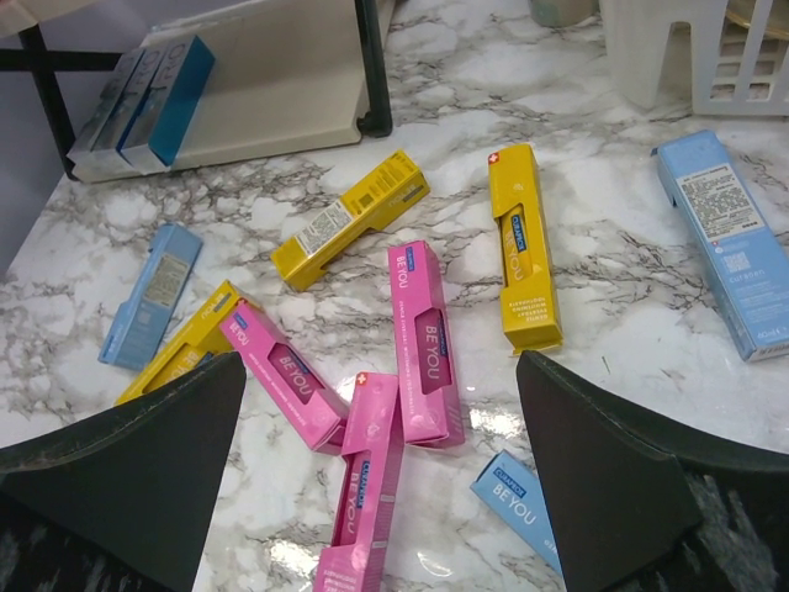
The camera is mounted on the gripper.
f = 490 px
Considering the gripper fingers open to 9.1 centimetres, is the yellow carton at column 396, row 185 too wide to fit between them? (yes/no)
=> no
For the yellow carton at column 396, row 185 to end up at the light blue carton at column 746, row 264, does it shift right or left?
=> right
Suppose the light blue carton at column 746, row 264 doesn't move. Would the yellow carton at column 396, row 185 have to travel farther from the camera or closer to the camera to reach it?
=> closer
